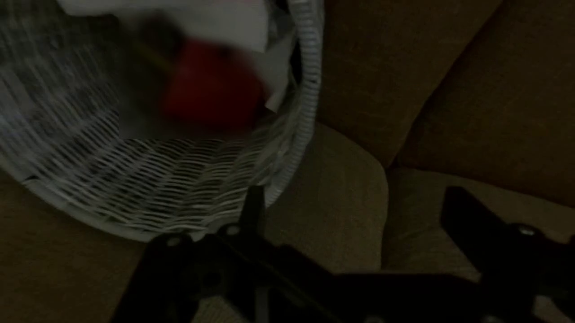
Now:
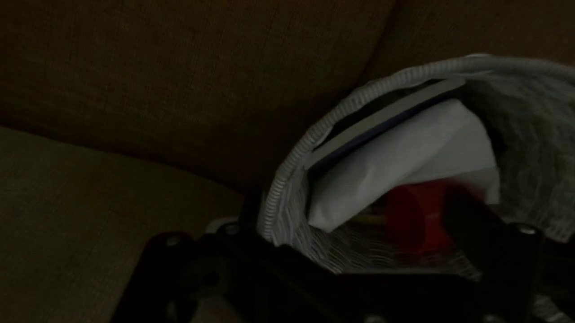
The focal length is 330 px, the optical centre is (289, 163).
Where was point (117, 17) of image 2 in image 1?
out of view
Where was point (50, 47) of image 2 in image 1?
out of view
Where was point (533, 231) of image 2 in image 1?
on the gripper
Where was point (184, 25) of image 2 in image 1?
out of view
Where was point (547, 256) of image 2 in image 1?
on the gripper
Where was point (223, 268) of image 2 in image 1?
on the gripper
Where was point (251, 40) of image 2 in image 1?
out of view
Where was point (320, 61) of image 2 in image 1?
out of view
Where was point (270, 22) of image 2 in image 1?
out of view
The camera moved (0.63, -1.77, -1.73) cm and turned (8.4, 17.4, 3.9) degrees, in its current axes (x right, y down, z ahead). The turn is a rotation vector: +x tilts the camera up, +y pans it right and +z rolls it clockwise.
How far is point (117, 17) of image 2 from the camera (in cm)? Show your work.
In image 1: out of view, so can't triangulate
Depth by eye ≈ 39.9 cm
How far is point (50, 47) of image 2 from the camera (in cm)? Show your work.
In image 1: out of view, so can't triangulate
Depth by eye ≈ 41.0 cm
